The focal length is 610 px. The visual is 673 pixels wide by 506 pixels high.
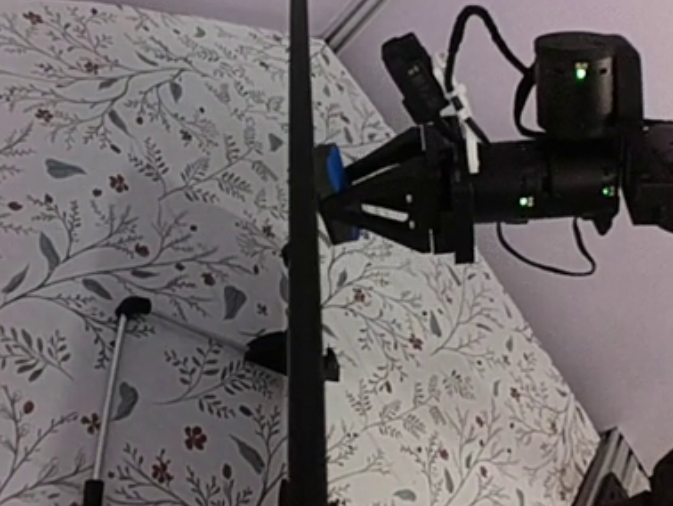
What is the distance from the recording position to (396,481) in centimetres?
45.2

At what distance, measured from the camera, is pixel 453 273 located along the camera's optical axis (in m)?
0.718

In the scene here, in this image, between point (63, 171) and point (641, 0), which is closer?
point (63, 171)

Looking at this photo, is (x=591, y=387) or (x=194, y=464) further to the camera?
(x=591, y=387)

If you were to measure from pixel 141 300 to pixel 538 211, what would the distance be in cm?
27.2

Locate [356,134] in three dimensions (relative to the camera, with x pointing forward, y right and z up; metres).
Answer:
(0.762, 0.026, 0.150)

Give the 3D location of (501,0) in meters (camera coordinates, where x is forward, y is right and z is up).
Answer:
(0.784, 0.235, 0.351)

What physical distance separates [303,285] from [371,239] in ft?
1.720

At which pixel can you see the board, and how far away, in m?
(303, 252), 0.117 m

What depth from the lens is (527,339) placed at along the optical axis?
2.463 ft

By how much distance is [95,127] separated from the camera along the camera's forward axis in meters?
0.451

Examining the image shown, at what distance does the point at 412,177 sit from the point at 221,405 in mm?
194

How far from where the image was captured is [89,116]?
45.3 cm

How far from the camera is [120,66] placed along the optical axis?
0.515 m

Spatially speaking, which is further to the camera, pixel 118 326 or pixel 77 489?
pixel 118 326

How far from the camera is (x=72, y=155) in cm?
41.8

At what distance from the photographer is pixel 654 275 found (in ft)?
2.428

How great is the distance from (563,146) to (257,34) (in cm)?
48.6
